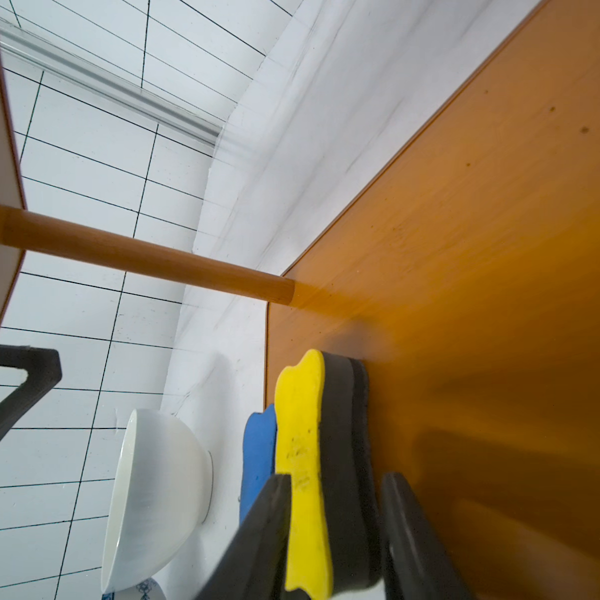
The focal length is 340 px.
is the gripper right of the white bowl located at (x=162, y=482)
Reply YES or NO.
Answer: YES
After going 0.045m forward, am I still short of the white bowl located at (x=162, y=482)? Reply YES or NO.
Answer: YES
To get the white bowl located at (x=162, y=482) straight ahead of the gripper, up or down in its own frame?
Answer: down
